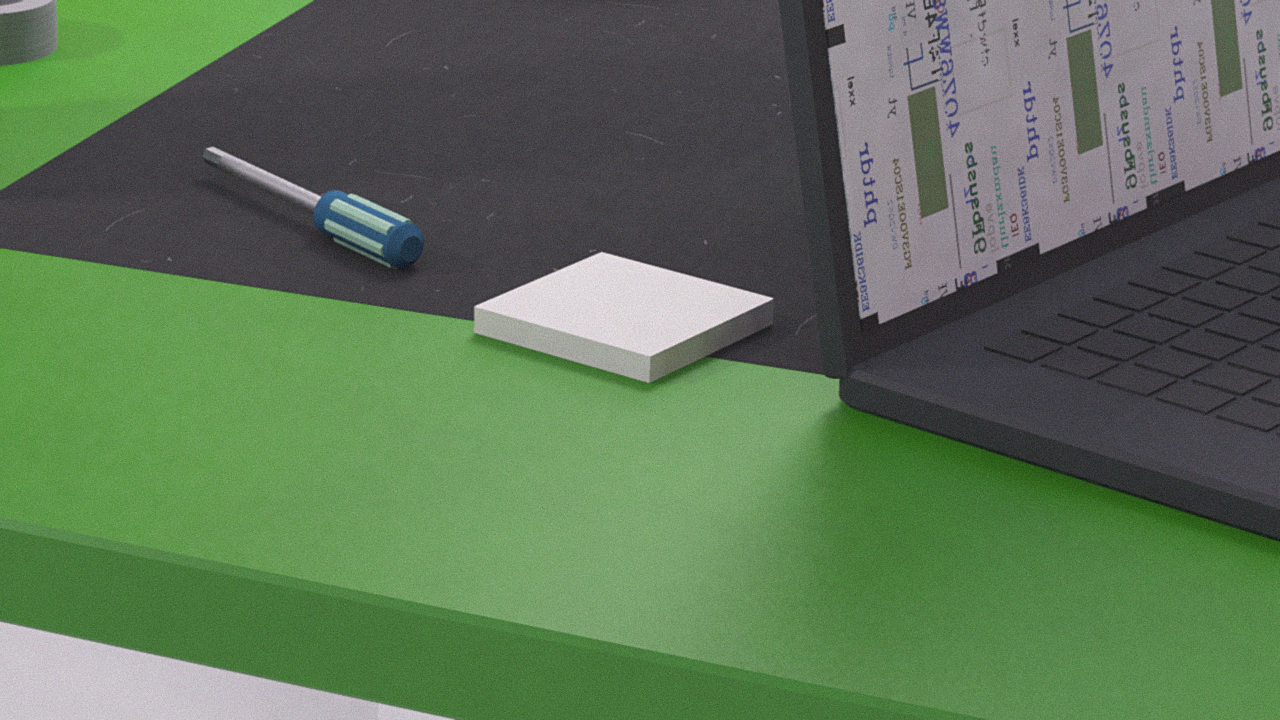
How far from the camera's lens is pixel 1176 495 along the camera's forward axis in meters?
1.047

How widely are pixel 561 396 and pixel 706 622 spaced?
154 mm

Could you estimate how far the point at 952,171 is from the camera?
1.141 meters

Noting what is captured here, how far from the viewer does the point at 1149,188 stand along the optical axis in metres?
1.222

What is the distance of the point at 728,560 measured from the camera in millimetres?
1010

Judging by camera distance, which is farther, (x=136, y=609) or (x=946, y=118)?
(x=946, y=118)

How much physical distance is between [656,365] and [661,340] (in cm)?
1.1

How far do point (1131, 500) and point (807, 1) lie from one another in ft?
0.533

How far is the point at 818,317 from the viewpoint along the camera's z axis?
43.63 inches

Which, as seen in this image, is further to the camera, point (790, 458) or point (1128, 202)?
point (1128, 202)

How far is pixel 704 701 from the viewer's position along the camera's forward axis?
3.133 ft

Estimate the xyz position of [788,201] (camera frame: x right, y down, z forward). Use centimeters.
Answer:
(4.8, -5.1, 128.1)

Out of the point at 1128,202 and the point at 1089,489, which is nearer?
the point at 1089,489

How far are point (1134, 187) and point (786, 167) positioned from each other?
0.468 ft

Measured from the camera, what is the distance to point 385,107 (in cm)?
136.2

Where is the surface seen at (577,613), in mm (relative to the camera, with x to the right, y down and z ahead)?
(-15, 62, 977)

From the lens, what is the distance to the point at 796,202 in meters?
1.280
